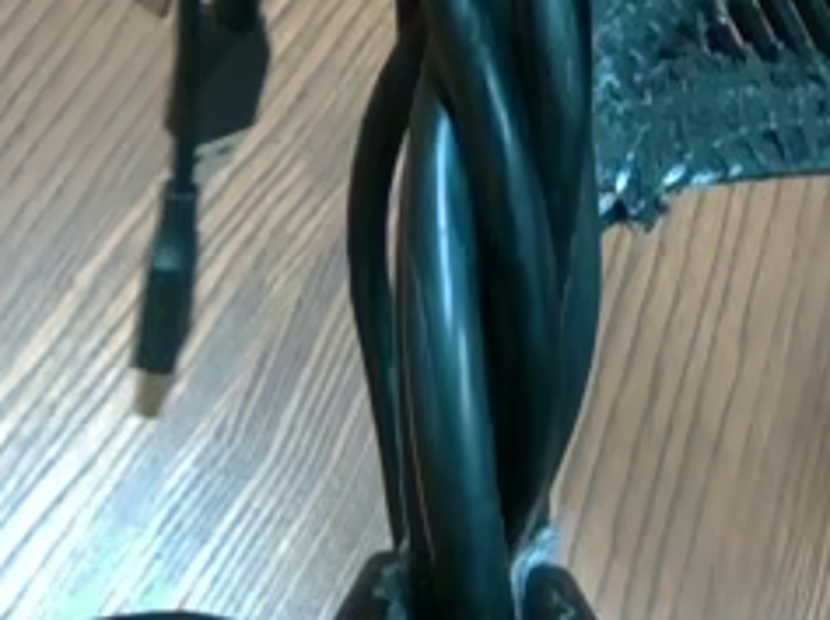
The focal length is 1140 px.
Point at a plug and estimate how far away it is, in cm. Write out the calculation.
Position in the image: (166, 295)
Edge pixels: (147, 415), (189, 184)
Span in the image = √((189 - 147)² + (415 - 184)²) = 235 px
Physical span ≈ 8.6 cm
Distance = focal length · physical span / span in the image = 1140 · 8.6 / 235 = 41.7 cm
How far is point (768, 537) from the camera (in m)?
0.41
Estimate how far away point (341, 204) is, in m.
0.45
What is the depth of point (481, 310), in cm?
8.7
